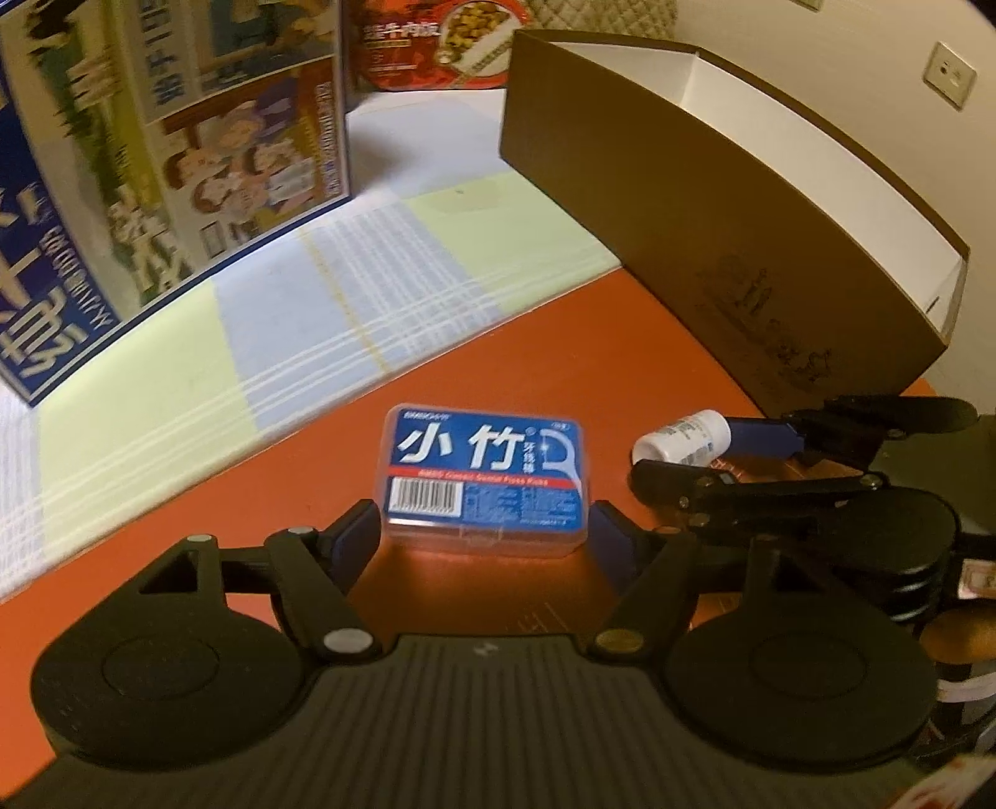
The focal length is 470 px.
Question: What depth would a depth sensor at the camera report for the blue label at (485, 470)?
A. 25 cm B. 17 cm
Answer: B

Question: The blue label at (485, 470) — how long is it?
A. 5 cm B. 12 cm C. 7 cm
Answer: C

Question: I want to know how far the small white bottle at (696, 439) is from the camera.
A. 86 cm B. 41 cm C. 19 cm
Answer: C

